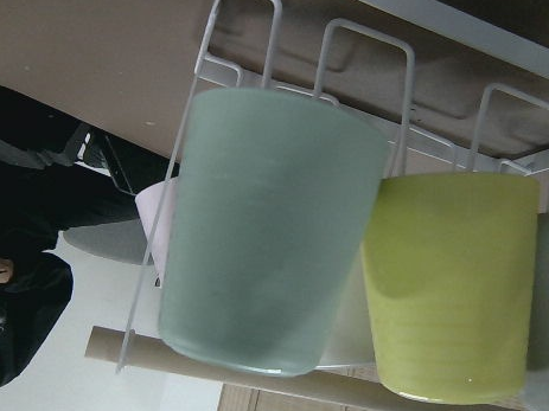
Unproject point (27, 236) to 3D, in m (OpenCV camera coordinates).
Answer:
(-0.597, 0.075, 1.369)

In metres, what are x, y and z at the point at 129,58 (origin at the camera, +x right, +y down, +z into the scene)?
(-0.095, -0.097, 0.369)

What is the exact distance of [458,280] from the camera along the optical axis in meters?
0.194

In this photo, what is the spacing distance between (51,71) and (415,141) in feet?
0.903

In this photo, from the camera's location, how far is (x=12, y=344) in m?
1.418

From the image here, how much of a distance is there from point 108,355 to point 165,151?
35.4 cm

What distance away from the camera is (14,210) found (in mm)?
1319

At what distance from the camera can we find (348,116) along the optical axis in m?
0.170

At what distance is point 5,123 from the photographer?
0.532 m

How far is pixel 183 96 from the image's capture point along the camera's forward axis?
1.351ft

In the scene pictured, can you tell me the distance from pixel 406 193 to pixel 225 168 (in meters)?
0.071

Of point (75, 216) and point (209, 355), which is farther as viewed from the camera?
point (75, 216)

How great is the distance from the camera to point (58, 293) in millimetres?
1505

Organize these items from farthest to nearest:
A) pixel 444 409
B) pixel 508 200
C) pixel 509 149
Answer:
pixel 509 149
pixel 444 409
pixel 508 200

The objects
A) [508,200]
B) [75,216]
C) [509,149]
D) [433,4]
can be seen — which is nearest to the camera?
[508,200]

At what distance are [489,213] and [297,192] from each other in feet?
0.246

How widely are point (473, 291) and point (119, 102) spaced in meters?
0.350

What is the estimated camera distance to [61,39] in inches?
14.38

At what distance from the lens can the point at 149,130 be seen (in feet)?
1.685

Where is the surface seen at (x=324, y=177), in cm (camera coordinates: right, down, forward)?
(1.5, -0.9, 16.7)

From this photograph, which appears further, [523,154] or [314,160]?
[523,154]

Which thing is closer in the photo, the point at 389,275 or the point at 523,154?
the point at 389,275

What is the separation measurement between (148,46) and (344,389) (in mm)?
233
